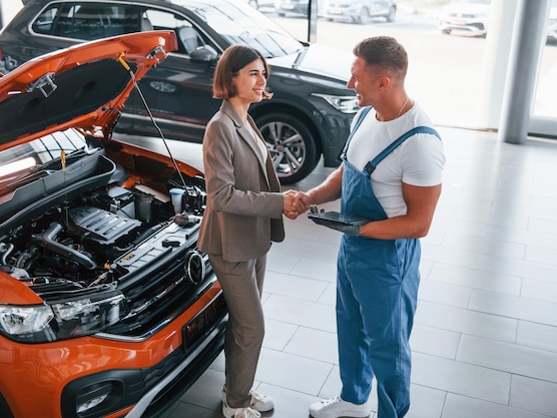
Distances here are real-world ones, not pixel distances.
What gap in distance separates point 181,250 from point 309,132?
10.4ft

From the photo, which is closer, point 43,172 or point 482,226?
point 43,172

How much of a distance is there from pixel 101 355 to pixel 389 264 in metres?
1.09

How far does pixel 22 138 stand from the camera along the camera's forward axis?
2772 mm

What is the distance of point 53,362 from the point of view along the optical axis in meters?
2.17

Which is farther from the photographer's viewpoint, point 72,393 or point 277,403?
point 277,403

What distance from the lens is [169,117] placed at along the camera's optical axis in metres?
6.10

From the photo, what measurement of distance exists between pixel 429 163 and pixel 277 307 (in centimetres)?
180

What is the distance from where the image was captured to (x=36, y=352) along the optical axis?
7.11ft

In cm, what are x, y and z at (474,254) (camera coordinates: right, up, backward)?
(139, -32, -472)

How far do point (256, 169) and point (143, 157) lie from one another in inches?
50.4

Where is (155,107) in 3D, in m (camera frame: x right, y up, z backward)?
(-1.15, 0.94, -6.13)

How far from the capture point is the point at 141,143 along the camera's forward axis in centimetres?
703

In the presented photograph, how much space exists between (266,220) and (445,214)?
3101mm

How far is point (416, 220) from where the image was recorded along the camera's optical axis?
7.82 feet

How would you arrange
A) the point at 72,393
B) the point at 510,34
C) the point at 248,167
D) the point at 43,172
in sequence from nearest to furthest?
1. the point at 72,393
2. the point at 248,167
3. the point at 43,172
4. the point at 510,34

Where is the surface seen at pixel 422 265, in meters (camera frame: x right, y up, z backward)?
(0.99, -0.38, -4.54)

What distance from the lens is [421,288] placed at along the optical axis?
420 centimetres

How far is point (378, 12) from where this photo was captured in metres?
10.7

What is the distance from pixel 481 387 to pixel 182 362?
1529 mm

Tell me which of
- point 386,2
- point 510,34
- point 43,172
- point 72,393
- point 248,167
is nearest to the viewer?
point 72,393

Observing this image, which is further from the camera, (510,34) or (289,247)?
(510,34)

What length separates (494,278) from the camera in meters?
4.36
